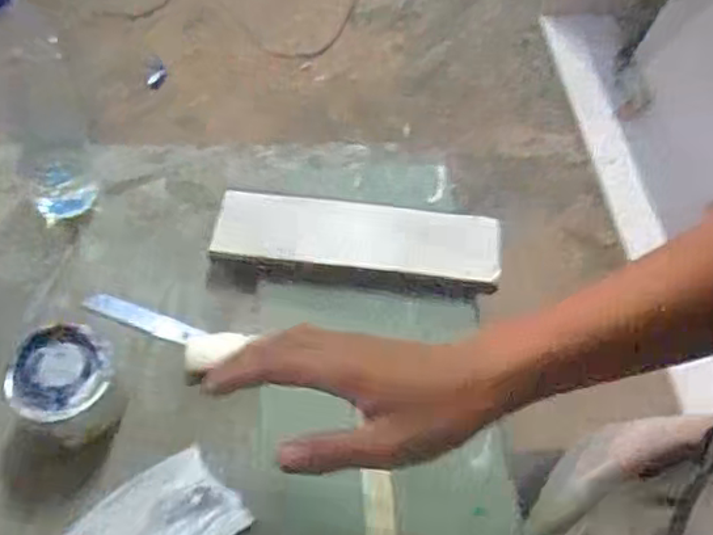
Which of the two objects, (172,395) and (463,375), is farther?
(172,395)

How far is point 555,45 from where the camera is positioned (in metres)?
1.859

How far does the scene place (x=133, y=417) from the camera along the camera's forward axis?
1.805 feet

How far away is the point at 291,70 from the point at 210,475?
64.25 inches

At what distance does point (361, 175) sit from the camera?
718mm

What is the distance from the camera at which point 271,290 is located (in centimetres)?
61.9

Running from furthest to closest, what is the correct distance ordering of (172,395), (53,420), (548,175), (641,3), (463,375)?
(548,175)
(641,3)
(172,395)
(53,420)
(463,375)

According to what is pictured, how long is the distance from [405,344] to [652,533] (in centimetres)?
16.9

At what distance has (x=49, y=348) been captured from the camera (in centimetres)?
52.9

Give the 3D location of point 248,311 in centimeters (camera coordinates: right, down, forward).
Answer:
(-8.9, 3.6, 62.0)

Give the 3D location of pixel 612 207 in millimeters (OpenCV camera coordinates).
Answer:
(664, -155, 1947)

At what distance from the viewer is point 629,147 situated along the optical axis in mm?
1946

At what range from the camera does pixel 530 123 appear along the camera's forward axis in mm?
1913

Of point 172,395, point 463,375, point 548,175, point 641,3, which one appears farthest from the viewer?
point 548,175

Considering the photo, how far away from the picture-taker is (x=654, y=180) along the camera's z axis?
6.411ft

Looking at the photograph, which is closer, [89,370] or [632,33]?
[89,370]

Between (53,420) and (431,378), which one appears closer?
(431,378)

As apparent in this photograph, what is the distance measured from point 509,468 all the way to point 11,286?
42.1 centimetres

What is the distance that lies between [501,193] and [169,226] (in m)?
1.370

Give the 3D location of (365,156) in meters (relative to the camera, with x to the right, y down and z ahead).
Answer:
(0.008, -0.107, 0.726)

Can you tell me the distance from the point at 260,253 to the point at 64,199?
0.613 ft

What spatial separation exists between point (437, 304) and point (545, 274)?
1381 millimetres

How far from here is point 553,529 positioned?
0.547m
